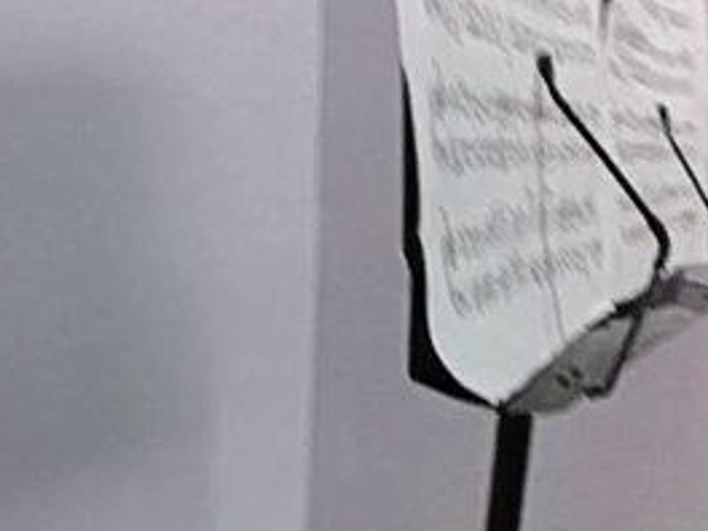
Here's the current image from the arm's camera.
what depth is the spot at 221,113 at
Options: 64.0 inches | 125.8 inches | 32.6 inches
32.6 inches

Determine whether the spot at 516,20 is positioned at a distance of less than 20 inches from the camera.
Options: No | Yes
Yes

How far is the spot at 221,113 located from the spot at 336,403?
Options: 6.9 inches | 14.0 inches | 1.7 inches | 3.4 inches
14.0 inches

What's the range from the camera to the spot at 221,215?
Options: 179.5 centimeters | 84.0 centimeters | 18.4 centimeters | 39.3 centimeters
84.0 centimeters

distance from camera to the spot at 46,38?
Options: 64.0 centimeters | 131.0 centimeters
64.0 centimeters

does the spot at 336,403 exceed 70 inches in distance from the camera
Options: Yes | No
No

